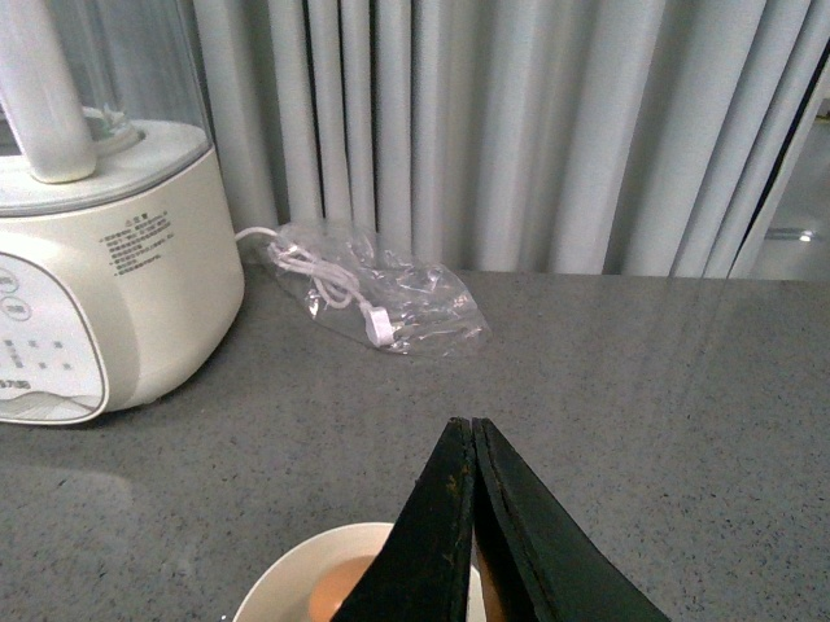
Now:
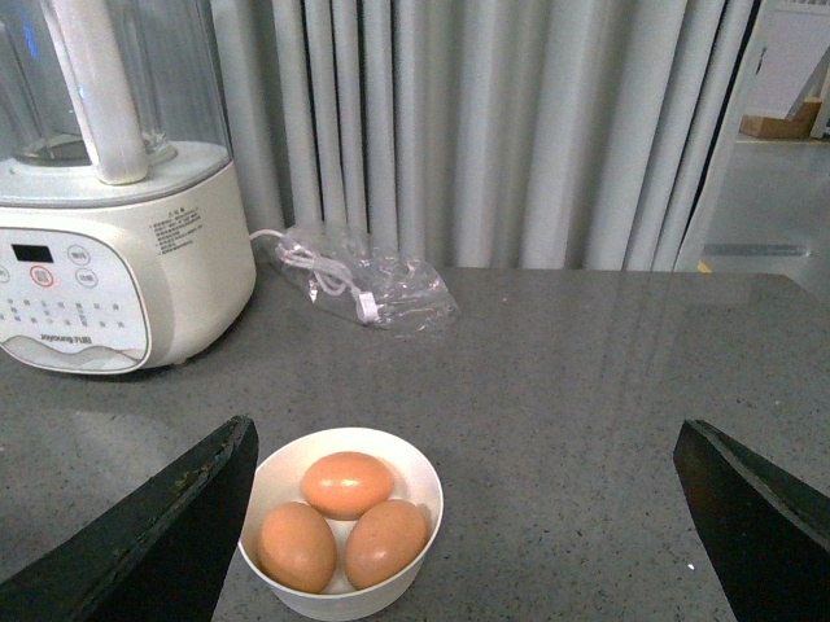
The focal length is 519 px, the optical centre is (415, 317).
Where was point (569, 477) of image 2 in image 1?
[655, 574]
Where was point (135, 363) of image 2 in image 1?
[89, 412]
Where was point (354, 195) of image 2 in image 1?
[361, 187]
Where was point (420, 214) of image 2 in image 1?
[439, 210]
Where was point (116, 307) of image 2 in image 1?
[58, 345]
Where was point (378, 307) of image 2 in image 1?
[393, 329]
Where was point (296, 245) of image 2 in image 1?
[292, 246]
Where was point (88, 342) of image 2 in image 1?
[26, 387]
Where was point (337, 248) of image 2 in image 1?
[342, 252]
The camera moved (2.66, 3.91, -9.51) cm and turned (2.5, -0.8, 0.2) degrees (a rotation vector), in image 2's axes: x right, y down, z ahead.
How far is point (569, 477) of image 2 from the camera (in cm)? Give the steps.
Same point in image 1: (655, 574)
Lens distortion: small
Without the rotation = (655, 574) rotated by (-2.5, 0.8, -0.2) degrees = (671, 604)
Parallax in y = 604 - 477 = 127 px
Pixels from centre = 604 - 317 = 287 px
Depth = (focal length * move down - pixels from centre * move ahead) / parallax = (519 * 3.91 - 287 * (-9.51)) / 127 = (2029.29 - (-2729.37)) / 127 = 4758.66 / 127 = 37.5 cm
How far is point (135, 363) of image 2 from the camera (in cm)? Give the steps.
Same point in image 1: (89, 412)
Lens distortion: small
Without the rotation = (89, 412) rotated by (-2.5, 0.8, -0.2) degrees = (97, 436)
Parallax in y = 436 - 363 = 73 px
Pixels from centre = 436 - 317 = 119 px
Depth = (focal length * move down - pixels from centre * move ahead) / parallax = (519 * 3.91 - 119 * (-9.51)) / 73 = (2029.29 - (-1131.69)) / 73 = 3160.98 / 73 = 43.3 cm
